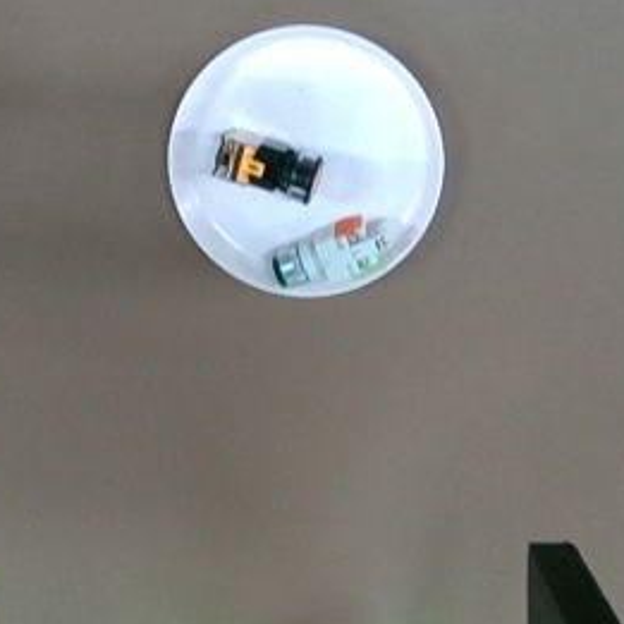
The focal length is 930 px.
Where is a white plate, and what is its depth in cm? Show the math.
Position in the image: (314, 89)
Edges: (210, 64), (403, 257)
Size in the image = √((403 − 210)² + (257 − 64)²) = 273 px
Physical size ≈ 18.2 cm
Depth = focal length × physical size / size in the image = 930 × 18.2 / 273 = 62.0 cm
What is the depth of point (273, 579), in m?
0.729
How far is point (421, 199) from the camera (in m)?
0.628
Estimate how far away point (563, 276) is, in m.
0.648
